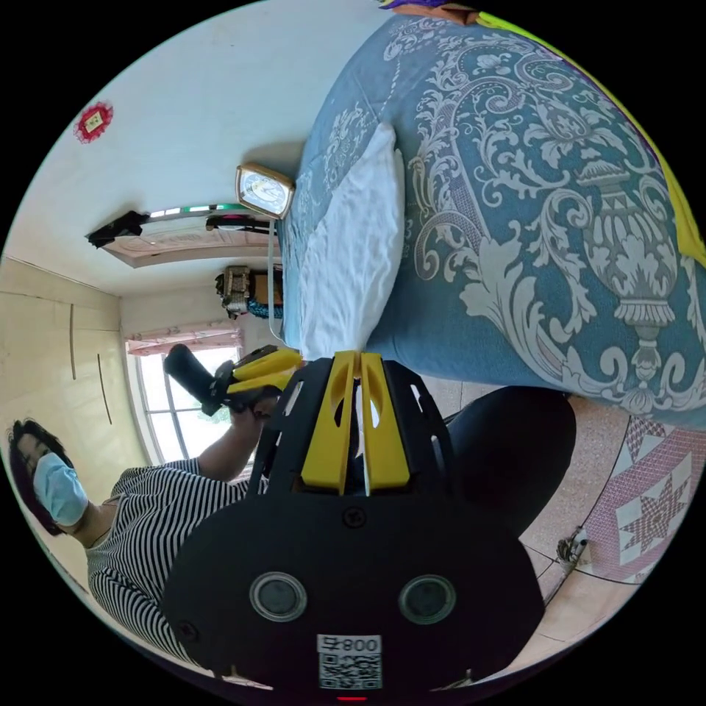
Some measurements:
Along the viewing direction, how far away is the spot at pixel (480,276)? 16.2 cm
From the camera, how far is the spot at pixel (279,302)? 299.2 cm
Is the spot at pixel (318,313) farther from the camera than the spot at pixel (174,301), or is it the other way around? the spot at pixel (174,301)
